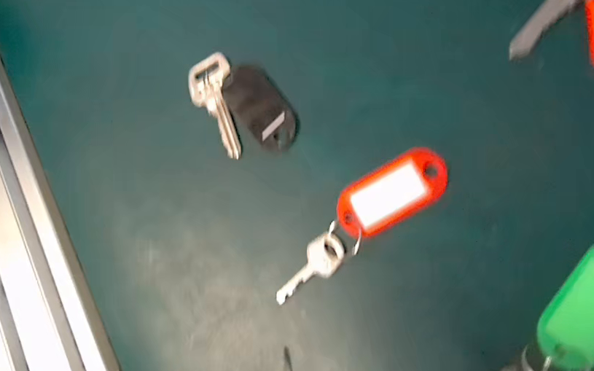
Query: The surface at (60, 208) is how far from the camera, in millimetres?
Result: Roughly 260 millimetres from the viewpoint.
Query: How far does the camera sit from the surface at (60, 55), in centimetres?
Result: 29.0 centimetres or so.
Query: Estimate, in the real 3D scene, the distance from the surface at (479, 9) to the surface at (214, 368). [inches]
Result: Somewhere around 7.5 inches.
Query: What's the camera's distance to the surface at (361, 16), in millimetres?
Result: That's 243 millimetres.
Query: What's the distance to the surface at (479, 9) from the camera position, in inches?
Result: That's 9.0 inches.
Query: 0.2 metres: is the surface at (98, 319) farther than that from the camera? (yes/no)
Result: yes
